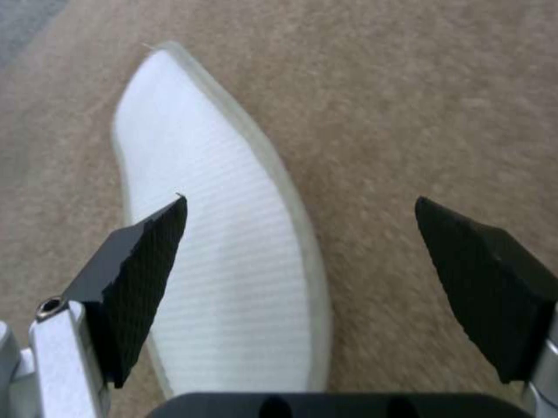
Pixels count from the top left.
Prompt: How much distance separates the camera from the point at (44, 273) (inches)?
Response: 8 in.

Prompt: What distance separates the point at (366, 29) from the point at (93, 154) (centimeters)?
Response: 23 cm.

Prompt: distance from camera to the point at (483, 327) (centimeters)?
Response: 8 cm.

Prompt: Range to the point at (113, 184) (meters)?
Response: 0.22 m.

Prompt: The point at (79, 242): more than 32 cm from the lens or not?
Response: No.

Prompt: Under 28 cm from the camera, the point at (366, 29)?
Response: Yes.

